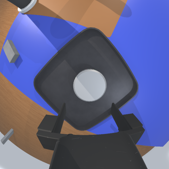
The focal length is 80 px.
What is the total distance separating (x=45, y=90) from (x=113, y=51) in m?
0.238

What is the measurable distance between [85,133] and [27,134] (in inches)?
64.16

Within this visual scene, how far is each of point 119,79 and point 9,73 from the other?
1.370 ft

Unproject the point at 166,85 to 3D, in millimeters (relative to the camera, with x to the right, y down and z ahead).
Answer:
(380, 4, 234)

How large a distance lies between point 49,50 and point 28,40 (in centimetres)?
9.9

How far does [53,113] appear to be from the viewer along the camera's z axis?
0.866ft

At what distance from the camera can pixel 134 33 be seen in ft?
0.627

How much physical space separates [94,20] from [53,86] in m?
0.241

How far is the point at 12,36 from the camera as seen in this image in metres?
0.189

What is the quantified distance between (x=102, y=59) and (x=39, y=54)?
19.3cm

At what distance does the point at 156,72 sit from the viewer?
0.221 m

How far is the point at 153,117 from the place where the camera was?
276 mm

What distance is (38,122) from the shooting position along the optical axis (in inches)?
53.12

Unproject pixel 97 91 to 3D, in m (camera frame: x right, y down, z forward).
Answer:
(0.033, 0.018, 0.200)

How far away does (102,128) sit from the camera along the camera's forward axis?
280 millimetres

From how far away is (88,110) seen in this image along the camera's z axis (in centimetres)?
25.4

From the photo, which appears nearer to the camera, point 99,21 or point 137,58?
point 99,21

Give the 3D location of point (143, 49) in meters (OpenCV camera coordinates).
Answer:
(0.201, -0.116, 0.204)

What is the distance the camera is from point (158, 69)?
0.716 ft
